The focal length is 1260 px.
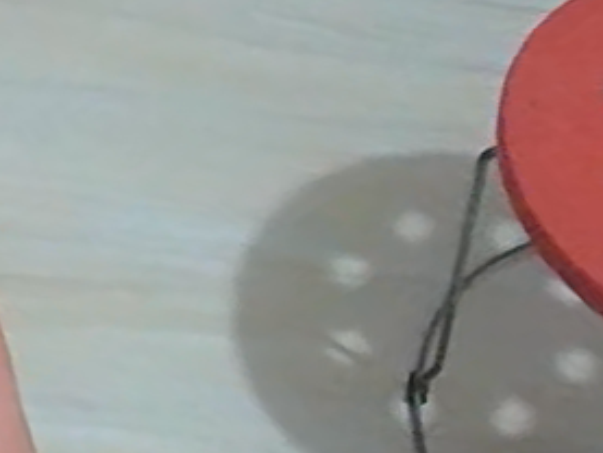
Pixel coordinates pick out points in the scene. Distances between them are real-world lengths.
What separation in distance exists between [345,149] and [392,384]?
33.1 centimetres

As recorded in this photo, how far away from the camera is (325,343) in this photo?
3.217ft

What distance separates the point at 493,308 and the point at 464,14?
35.2 cm

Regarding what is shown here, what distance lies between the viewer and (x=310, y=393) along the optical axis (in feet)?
3.127

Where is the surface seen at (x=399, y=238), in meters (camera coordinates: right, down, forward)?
(0.082, 0.010, 1.053)

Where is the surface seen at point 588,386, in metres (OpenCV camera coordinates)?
(0.221, 0.123, 0.963)

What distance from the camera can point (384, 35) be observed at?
1269 mm

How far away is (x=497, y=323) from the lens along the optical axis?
3.318 feet

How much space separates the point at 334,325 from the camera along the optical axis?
3.235 ft

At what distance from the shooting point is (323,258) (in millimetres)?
1037

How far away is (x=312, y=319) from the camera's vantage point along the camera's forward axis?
1.001m

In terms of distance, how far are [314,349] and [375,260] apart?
9.6 cm

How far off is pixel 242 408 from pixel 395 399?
11.3 centimetres

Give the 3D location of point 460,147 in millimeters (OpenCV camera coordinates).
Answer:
(138, -69, 1105)

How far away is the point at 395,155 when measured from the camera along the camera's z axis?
3.799 feet

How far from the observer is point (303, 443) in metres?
0.903
